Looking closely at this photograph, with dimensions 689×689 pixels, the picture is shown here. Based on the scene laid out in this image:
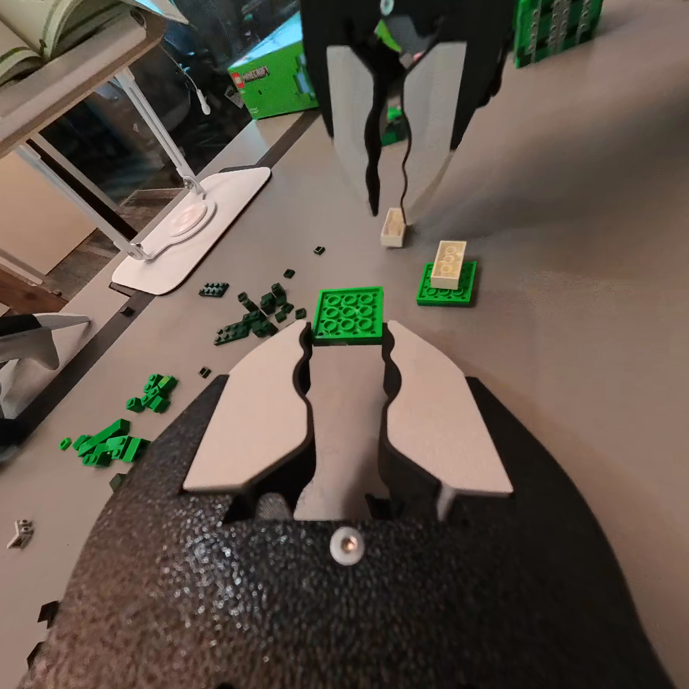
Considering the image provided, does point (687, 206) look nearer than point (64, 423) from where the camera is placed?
Yes

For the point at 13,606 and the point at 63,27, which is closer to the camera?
the point at 13,606

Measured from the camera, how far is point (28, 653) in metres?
0.16

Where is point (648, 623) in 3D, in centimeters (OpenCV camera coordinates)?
(9.8, 9.0, 9.3)

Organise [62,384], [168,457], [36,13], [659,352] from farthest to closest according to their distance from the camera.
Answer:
[62,384]
[36,13]
[659,352]
[168,457]

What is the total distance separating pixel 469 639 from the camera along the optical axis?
40mm

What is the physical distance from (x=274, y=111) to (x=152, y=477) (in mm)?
620

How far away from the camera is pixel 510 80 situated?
11.49 inches

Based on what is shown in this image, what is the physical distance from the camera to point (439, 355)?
10.3cm

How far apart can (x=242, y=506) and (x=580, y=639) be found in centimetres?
6.0

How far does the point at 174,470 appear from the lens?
0.07 m

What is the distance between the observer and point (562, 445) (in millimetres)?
125

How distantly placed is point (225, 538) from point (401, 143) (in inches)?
14.40

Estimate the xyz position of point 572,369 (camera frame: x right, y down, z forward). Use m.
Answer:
(0.110, 0.012, 0.139)

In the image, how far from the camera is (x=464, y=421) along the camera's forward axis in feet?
0.26

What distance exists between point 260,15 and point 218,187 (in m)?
3.67

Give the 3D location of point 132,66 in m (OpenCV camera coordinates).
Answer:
(-1.669, -2.189, 2.273)

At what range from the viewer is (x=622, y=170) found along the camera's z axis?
0.19 metres

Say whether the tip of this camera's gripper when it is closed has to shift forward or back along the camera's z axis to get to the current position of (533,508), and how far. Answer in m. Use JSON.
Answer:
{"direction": "back", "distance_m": 0.085}

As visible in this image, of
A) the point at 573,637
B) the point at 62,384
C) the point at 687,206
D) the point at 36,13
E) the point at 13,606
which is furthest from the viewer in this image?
the point at 62,384

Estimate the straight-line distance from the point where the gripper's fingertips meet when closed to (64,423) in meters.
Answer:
0.29

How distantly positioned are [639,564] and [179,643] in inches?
5.63

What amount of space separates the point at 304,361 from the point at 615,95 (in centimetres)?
32.6

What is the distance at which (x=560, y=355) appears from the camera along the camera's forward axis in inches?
5.66

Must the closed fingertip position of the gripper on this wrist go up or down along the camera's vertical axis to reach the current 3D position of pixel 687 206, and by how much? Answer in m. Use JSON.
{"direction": "up", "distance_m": 0.067}

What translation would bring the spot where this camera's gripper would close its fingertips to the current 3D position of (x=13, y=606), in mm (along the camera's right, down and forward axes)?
(-210, 175, 39)

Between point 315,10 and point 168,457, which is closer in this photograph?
point 168,457
